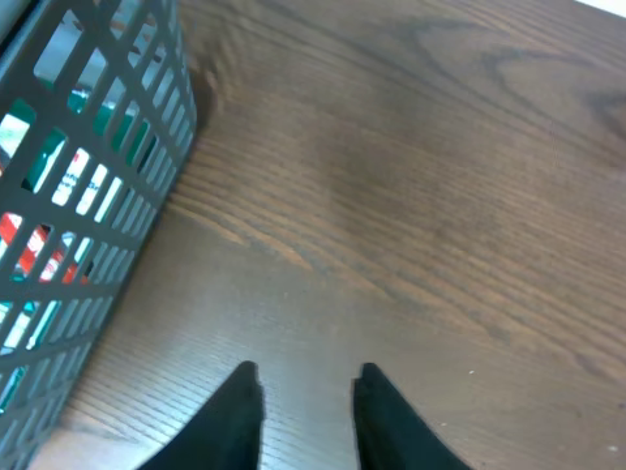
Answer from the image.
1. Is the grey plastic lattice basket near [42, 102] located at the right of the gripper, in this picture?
No.
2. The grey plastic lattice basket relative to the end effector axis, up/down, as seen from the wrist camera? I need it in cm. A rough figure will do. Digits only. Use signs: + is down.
-5
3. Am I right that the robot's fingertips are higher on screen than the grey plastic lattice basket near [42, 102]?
No.
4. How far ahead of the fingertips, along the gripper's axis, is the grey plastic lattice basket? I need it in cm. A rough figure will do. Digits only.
8
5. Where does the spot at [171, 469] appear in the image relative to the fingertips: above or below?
Below.
